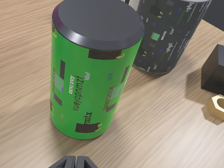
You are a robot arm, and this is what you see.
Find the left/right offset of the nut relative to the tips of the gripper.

right 6 inches

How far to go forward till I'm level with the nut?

6 inches

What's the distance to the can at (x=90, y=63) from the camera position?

6 inches

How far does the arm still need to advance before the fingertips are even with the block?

6 inches

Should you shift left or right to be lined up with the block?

right

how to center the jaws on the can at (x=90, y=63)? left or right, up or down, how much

right 0 inches, up 2 inches

